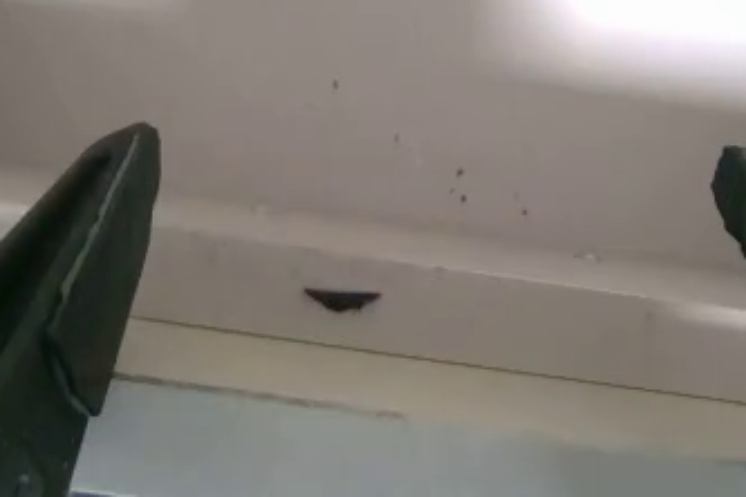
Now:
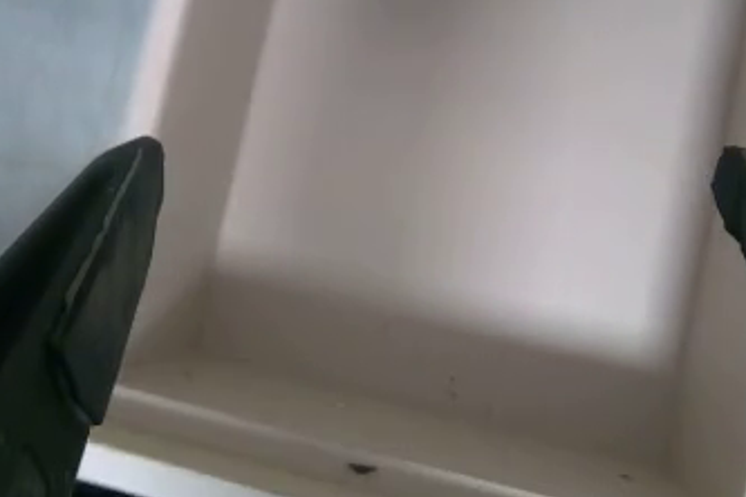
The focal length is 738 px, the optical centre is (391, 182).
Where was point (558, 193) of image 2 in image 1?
[569, 80]
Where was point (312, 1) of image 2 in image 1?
out of view
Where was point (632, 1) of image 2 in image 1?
out of view
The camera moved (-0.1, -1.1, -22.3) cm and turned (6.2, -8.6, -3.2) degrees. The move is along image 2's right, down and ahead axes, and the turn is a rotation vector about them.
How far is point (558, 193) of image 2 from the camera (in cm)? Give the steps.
In image 1: (569, 80)
Lens distortion: small
Without the rotation = (569, 80) rotated by (-6.2, 8.6, 3.2) degrees = (693, 171)
Disparity in x = 693 − 558 = 135 px
Pixels from centre = 693 − 391 = 302 px
Depth = (focal length × move right − pixels from centre × move ahead) / disparity = (738 × (-0.1) − 302 × (-22.3)) / 135 = (-73.8 − (-6734.6)) / 135 = 6660.8 / 135 = 49.3 cm
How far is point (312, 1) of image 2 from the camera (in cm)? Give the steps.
In image 1: out of view, so can't triangulate
Depth by eye ≈ 52.0 cm
